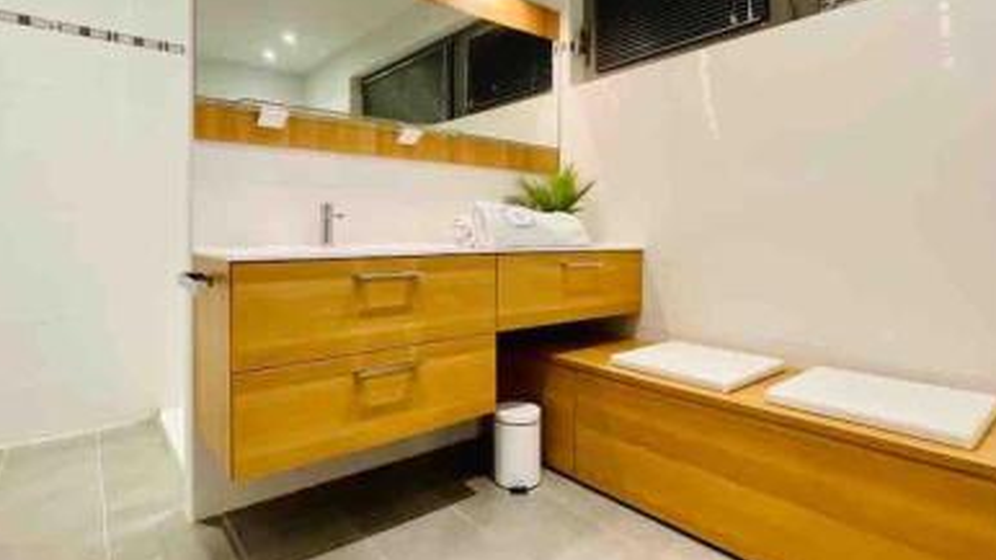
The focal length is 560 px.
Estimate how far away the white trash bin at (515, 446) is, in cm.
189.8
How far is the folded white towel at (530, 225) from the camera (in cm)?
186.3
